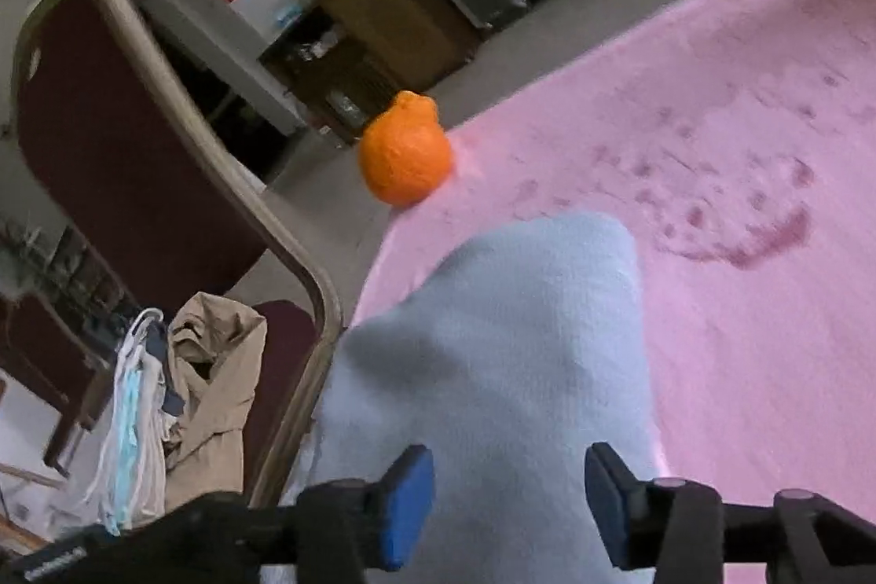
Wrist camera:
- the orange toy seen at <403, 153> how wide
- 100 mm
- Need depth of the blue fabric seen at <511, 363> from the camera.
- 252 mm
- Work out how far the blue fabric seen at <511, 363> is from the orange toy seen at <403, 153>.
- 365 mm
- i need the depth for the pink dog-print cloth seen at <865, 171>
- 261 mm
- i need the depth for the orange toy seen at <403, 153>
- 552 mm
